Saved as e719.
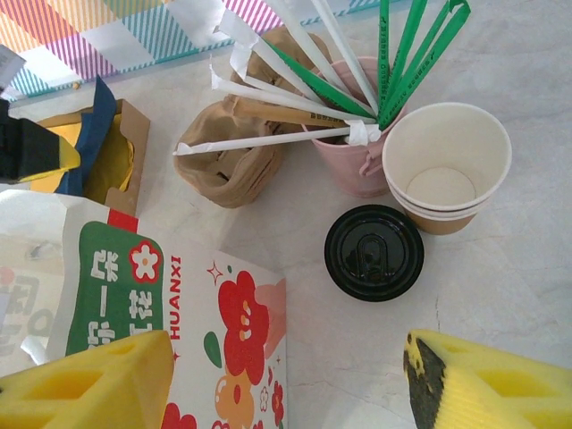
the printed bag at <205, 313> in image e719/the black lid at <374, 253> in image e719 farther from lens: the black lid
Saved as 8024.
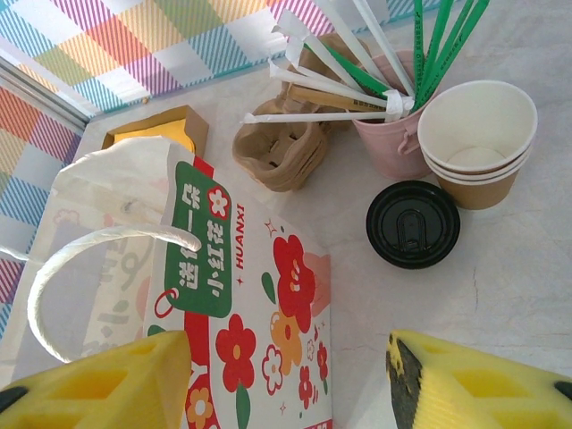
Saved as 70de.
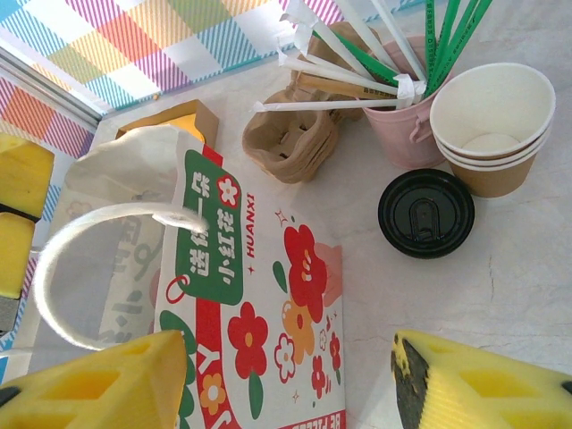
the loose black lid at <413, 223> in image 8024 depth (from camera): 370 millimetres
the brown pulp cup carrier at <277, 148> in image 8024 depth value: 482 millimetres
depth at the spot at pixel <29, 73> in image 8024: 779 millimetres
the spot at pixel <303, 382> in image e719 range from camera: 352 millimetres
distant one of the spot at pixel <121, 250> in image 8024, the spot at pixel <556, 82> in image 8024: the spot at pixel <556, 82> in image 8024
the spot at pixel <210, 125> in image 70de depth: 613 millimetres
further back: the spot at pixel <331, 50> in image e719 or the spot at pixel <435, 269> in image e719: the spot at pixel <331, 50> in image e719
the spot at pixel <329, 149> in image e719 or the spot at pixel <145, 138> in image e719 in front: the spot at pixel <329, 149> in image e719
